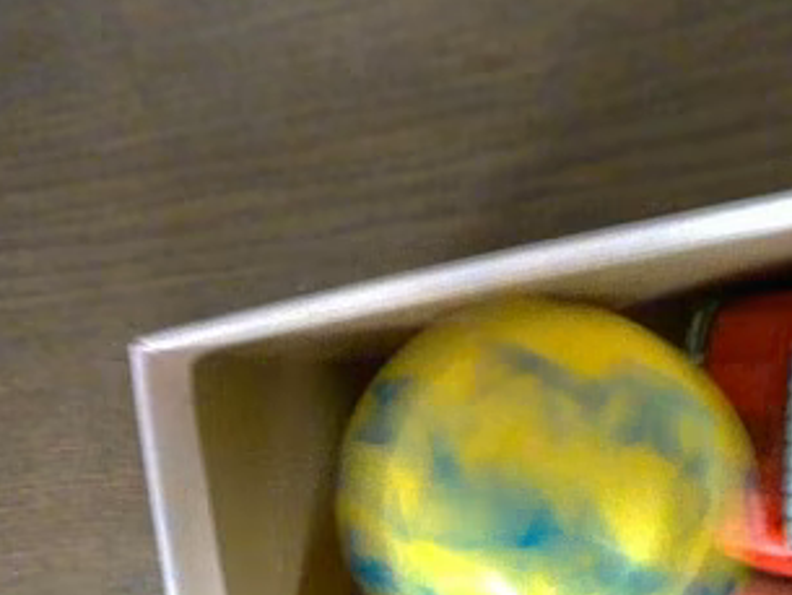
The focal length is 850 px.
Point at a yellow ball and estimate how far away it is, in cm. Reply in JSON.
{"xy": [549, 461], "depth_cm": 13.7}
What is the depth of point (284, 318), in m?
0.13
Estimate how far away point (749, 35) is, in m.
0.21
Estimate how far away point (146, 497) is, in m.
0.25
